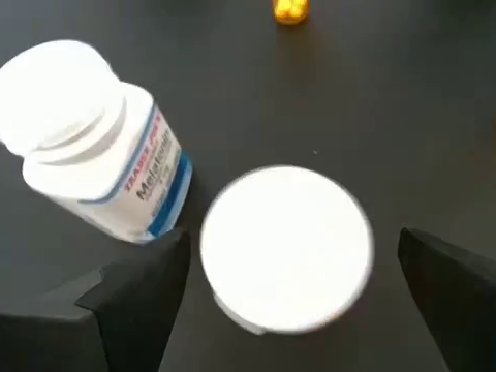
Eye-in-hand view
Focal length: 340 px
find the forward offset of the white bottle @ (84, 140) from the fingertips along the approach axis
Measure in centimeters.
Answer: 0.6 cm
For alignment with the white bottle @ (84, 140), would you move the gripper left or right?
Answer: Left
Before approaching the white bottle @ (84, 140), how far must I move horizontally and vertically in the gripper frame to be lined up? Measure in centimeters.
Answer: Left: 6.6 cm; up: 3.4 cm
